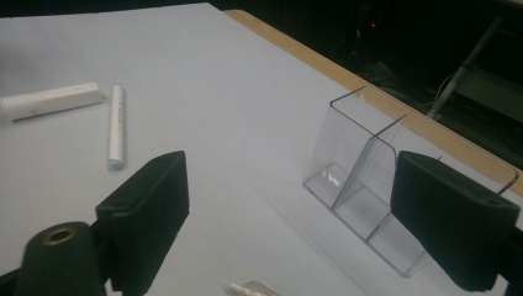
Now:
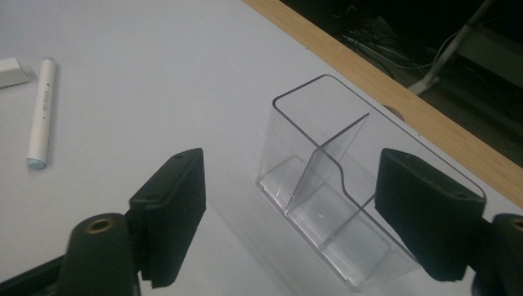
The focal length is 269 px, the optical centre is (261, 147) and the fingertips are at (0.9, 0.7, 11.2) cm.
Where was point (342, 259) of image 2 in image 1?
[388, 249]
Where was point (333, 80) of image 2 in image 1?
[374, 90]
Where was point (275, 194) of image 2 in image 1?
[320, 194]
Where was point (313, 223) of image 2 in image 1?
[358, 218]
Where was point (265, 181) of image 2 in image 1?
[311, 184]
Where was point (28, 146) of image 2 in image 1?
[109, 150]
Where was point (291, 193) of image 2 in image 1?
[337, 192]
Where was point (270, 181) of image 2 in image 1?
[315, 184]
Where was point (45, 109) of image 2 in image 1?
[119, 122]
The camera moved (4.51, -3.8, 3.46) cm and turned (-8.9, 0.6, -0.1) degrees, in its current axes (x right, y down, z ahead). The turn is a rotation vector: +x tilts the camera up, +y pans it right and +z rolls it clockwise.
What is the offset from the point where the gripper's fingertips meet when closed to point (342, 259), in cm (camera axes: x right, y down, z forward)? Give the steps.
Same point in image 1: (388, 249)
Lens distortion: small
Without the rotation = (388, 249) rotated by (8.9, -0.6, 0.1) degrees = (379, 203)
Disparity in y = 203 - 259 = -56 px
Pixels from centre = 203 - 147 = 56 px
Depth = (focal length · move down - pixels from centre · move ahead) / disparity = (269 · (-3.8) - 56 · 3.46) / (-56) = (-1022.2 - 193.76) / (-56) = -1215.96 / (-56) = 21.7 cm
Right of the camera = (x - centre x) · depth / focal length = (342 - 261) · 21.7 / 269 = 6.5 cm
Down from the camera = (y - centre y) · depth / focal length = (259 - 147) · 21.7 / 269 = 9.0 cm
Offset = (right, down, depth) - fingertips = (6.5, 9.0, 21.7) - (0.9, 0.7, 11.2) = (5.6, 8.3, 10.5) cm
If I closed now, would that point be between the fingertips? no
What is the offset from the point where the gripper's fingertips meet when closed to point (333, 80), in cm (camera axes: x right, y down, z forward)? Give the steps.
Same point in image 1: (374, 90)
Lens distortion: small
Without the rotation = (374, 90) rotated by (8.9, -0.6, 0.1) degrees = (376, 45)
Disparity in x = 376 - 333 = 43 px
Pixels from centre = 376 - 261 = 115 px
Depth = (focal length · move right - pixels from centre · move ahead) / disparity = (269 · 4.51 - 115 · 3.46) / 43 = (1213.19 - 397.9) / 43 = 815.29 / 43 = 19.0 cm
Right of the camera = (x - centre x) · depth / focal length = (333 - 261) · 19.0 / 269 = 5.1 cm
Down from the camera = (y - centre y) · depth / focal length = (80 - 147) · 19.0 / 269 = -4.7 cm
Offset = (right, down, depth) - fingertips = (5.1, -4.7, 19.0) - (0.9, 0.7, 11.2) = (4.2, -5.4, 7.8) cm
If I closed now, would that point be between the fingertips? no
